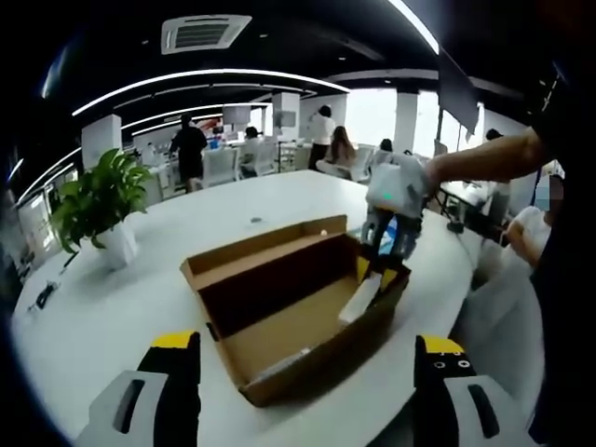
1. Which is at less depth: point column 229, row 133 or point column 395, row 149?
Pretty sure it's point column 229, row 133.
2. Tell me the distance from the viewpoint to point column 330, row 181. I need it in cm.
It's about 110.1 cm away.
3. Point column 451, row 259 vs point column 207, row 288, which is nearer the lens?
Point column 207, row 288 is the nearer one.
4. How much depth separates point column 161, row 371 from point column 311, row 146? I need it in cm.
Something like 327.5 cm.
